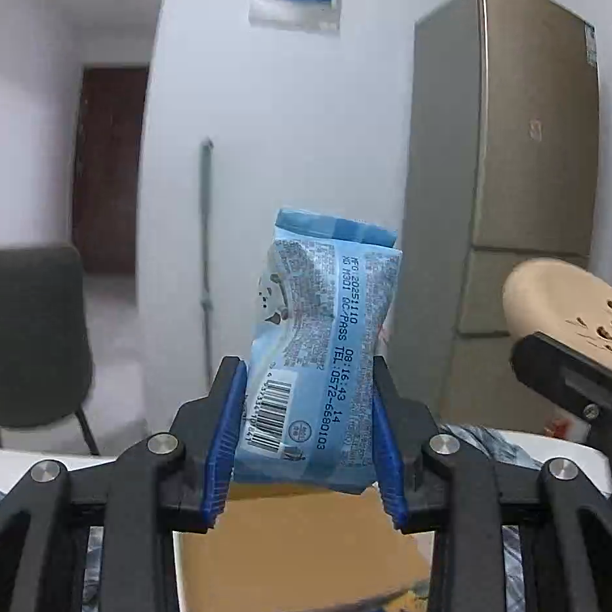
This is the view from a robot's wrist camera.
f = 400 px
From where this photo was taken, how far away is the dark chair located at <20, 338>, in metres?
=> About 0.821 m
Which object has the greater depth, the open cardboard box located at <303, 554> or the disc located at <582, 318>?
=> The open cardboard box
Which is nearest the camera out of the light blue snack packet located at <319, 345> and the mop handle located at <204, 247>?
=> The light blue snack packet
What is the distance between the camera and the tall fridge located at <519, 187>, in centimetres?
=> About 100.2 cm
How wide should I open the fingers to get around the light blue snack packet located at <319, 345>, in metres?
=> About 0.034 m
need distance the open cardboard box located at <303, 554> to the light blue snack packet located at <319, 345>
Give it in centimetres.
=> About 34.0 cm
